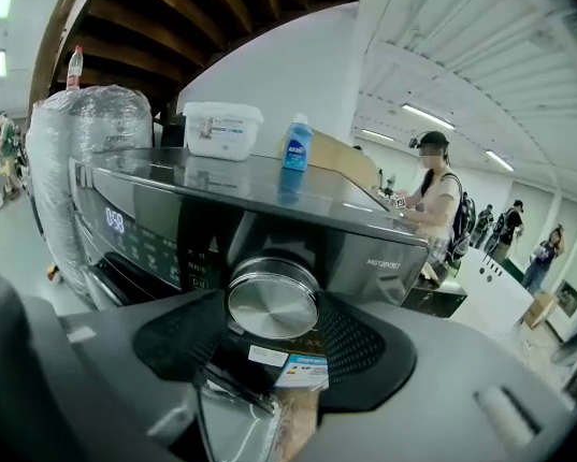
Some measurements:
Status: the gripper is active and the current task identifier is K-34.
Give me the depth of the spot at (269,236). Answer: 10.0 centimetres
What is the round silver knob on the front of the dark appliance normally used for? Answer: It is normally turned to select a setting or programme on the appliance.
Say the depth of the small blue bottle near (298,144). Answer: 29.6 centimetres
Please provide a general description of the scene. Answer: A dark appliance with a digital display and a round silver knob stands in the foreground, between the jaws of a gripper. A translucent white container and a blue bottle rest on top of it. Several people are visible in the bright indoor space behind, some of them wearing backpacks.
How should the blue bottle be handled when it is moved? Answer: It should be gripped gently around its body and kept upright so that it neither tips over nor leaks.
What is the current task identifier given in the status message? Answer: The identifier is K-34.
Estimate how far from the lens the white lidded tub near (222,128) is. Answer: 25.5 centimetres
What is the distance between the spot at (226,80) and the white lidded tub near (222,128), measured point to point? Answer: 157.2 centimetres
